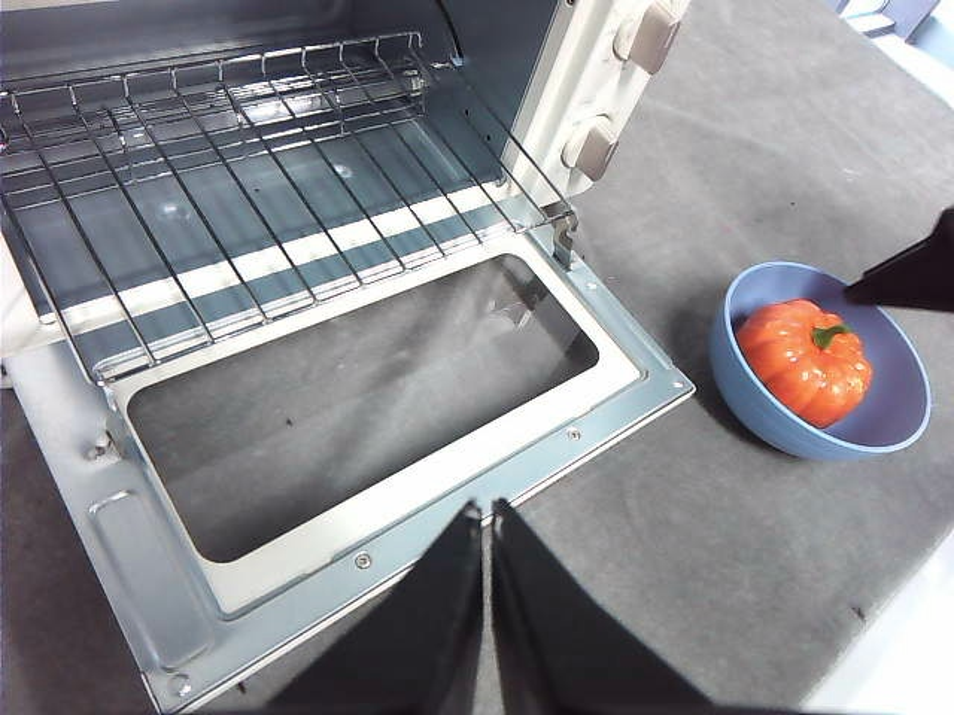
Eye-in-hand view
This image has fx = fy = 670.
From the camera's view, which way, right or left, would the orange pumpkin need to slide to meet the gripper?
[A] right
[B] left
[B]
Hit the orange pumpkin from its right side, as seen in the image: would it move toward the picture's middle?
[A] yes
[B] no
[A]
